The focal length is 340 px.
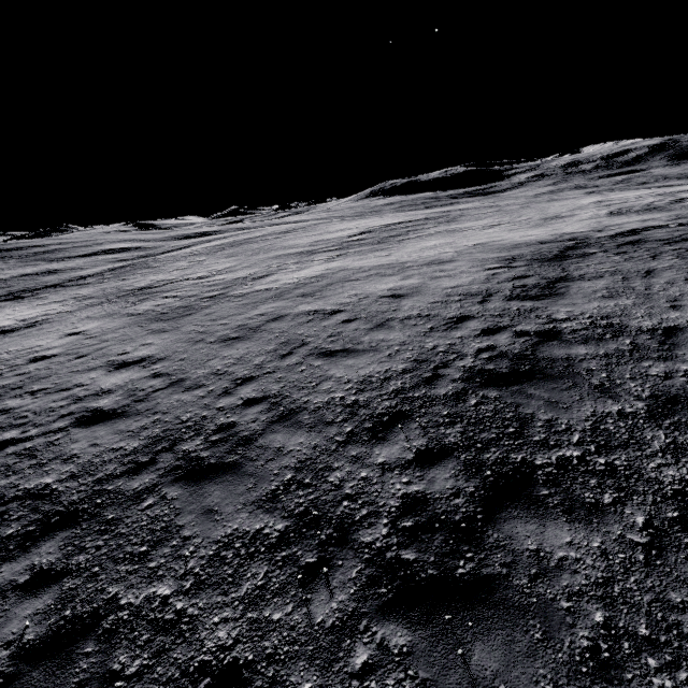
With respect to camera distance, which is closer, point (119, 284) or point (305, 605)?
point (305, 605)

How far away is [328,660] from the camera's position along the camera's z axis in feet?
11.4

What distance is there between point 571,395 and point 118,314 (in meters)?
20.2

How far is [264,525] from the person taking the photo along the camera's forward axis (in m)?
4.94

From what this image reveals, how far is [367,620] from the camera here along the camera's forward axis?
371 centimetres

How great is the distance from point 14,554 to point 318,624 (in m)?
5.04

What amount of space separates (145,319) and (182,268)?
53.6ft

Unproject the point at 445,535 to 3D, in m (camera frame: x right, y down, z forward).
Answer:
(1.28, 2.42, 4.34)

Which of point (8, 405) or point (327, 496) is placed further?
point (8, 405)

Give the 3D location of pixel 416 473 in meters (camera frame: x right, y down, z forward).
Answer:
(1.10, 1.96, 5.21)

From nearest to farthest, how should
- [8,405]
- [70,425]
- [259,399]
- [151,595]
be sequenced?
[151,595], [259,399], [70,425], [8,405]

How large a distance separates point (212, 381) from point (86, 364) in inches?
243

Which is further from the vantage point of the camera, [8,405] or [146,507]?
[8,405]

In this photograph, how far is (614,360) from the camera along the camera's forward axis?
6.50m

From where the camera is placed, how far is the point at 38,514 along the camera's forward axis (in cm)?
592

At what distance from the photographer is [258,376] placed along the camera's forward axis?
28.4 ft

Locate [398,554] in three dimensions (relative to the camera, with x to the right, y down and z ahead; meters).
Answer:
(0.67, 2.60, 4.25)

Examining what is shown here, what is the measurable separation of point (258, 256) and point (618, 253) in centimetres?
2372

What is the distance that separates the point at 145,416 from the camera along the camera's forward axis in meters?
8.04

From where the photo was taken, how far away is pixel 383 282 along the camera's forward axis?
45.0 ft

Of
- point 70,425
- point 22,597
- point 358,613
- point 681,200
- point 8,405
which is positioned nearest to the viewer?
point 358,613

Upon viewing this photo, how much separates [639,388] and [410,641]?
17.6ft

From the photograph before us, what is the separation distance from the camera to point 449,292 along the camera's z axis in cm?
1118
